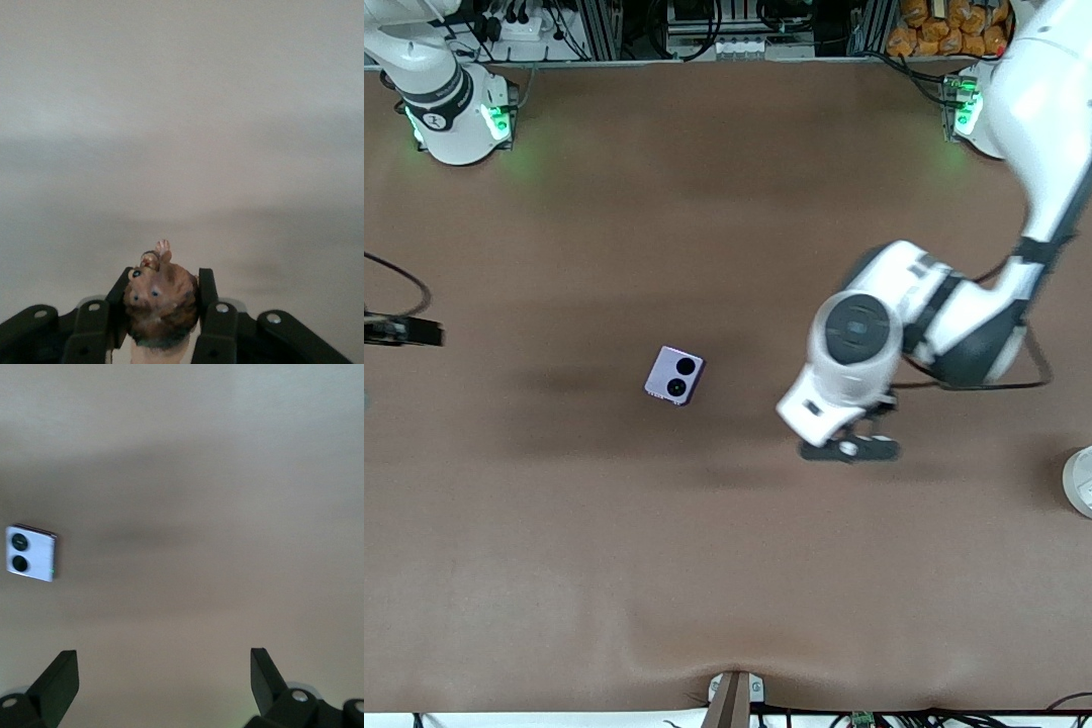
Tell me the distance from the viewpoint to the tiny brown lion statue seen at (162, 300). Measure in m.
Approximately 0.116 m.

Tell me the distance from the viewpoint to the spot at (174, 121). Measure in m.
Approximately 0.264 m.

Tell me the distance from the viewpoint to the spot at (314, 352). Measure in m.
Approximately 0.090 m.

